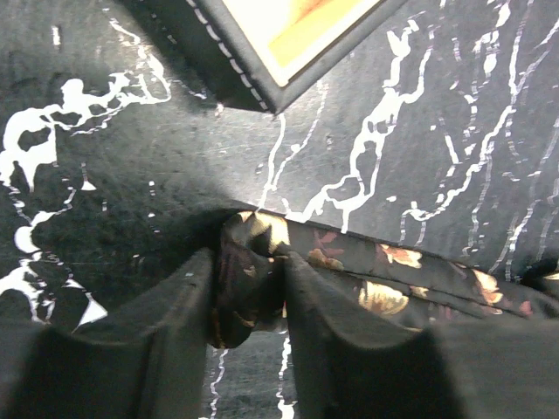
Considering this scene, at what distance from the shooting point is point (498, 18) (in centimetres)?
18.7

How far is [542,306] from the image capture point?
22.1 cm

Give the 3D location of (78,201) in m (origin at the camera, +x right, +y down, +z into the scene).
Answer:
(-0.072, -0.003, 0.130)

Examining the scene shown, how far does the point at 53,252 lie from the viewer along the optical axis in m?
0.131

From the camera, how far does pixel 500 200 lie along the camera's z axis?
0.225 m

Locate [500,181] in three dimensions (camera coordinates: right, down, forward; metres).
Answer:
(0.125, -0.016, 0.221)

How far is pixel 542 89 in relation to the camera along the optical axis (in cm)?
21.4

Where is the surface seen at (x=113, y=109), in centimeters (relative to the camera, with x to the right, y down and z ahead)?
(-5.7, -3.5, 12.7)

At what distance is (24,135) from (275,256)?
95 millimetres

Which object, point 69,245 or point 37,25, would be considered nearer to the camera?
point 37,25

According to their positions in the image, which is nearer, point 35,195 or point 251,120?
point 35,195

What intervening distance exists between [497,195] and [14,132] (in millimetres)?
236

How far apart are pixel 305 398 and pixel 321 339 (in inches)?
1.28

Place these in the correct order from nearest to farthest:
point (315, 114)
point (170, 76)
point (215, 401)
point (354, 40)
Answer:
point (354, 40) < point (170, 76) < point (315, 114) < point (215, 401)

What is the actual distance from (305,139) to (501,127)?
0.389 ft

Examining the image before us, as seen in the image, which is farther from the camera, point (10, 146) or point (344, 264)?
point (344, 264)

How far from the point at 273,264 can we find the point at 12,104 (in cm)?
10.0

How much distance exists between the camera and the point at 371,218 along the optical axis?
189 millimetres

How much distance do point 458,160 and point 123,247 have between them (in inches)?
6.65

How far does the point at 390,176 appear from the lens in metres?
0.187

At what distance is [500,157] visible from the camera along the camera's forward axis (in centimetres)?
21.5

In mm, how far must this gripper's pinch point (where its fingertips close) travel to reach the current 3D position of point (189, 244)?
25

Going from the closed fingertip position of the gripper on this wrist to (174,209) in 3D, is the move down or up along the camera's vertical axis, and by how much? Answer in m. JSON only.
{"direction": "up", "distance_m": 0.019}

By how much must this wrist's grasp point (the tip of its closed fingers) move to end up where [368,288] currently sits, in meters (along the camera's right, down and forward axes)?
(0.049, 0.014, 0.011)

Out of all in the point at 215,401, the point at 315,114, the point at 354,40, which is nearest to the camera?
the point at 354,40

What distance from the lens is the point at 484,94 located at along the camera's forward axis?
19.7 cm

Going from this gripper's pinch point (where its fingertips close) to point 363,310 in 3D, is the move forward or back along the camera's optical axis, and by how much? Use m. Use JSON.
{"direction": "back", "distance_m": 0.060}
